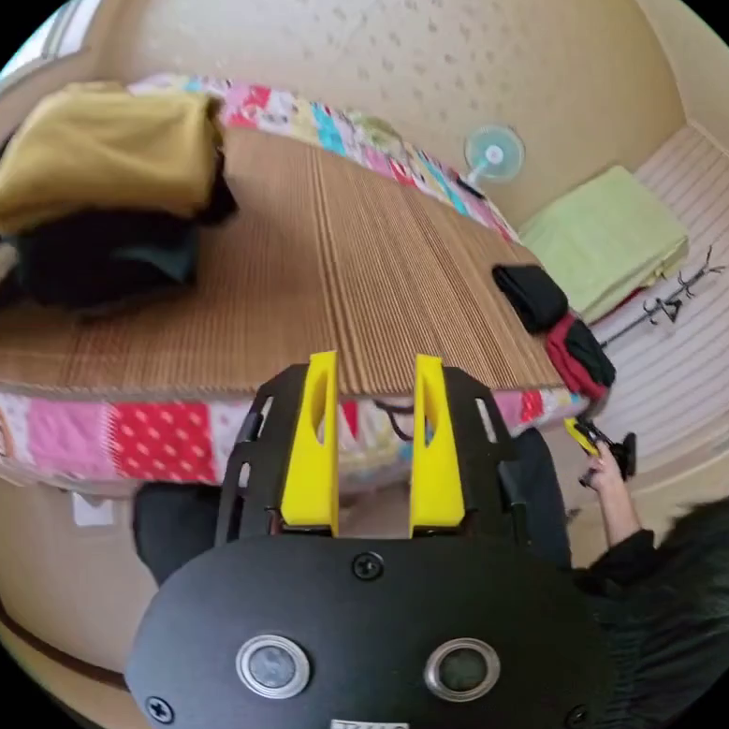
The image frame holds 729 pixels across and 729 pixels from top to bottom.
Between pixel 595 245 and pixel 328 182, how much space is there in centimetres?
215.9

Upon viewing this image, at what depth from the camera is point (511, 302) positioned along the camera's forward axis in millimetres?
767

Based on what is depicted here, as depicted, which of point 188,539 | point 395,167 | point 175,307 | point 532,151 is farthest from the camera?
point 532,151

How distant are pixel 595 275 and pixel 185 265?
243.5 cm

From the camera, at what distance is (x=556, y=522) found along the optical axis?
1.303 feet

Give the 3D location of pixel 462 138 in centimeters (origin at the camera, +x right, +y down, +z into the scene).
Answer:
(64.6, -154.5, 132.3)

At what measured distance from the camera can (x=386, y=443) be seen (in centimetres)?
37.4

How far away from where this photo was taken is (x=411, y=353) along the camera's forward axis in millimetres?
454

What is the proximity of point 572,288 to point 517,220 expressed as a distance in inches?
31.43

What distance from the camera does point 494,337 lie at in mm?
615

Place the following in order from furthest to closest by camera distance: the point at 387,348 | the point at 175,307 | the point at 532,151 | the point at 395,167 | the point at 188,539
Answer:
the point at 532,151 > the point at 395,167 > the point at 387,348 > the point at 175,307 > the point at 188,539

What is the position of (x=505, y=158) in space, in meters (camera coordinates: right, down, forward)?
(0.848, -1.266, 1.178)

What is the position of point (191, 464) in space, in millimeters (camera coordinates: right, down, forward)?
(-205, 118, 263)

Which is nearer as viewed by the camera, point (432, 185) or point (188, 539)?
point (188, 539)

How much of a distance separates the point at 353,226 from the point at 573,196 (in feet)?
7.788

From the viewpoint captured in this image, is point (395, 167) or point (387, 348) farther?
point (395, 167)

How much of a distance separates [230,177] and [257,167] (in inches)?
3.99

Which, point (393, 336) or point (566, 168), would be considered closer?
point (393, 336)

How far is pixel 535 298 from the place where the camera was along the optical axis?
0.753m

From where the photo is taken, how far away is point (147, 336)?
0.913ft

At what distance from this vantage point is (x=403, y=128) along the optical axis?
1.272 m

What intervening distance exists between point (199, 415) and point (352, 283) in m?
0.336

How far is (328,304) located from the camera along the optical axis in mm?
427
